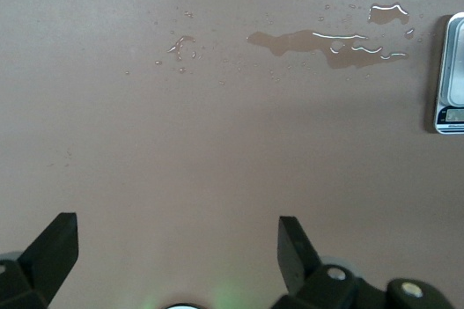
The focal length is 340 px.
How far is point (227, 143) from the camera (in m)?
0.622
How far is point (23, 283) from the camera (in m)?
0.107
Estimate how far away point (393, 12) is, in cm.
56.1
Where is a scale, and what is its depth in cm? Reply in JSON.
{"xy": [458, 86], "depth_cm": 54.9}
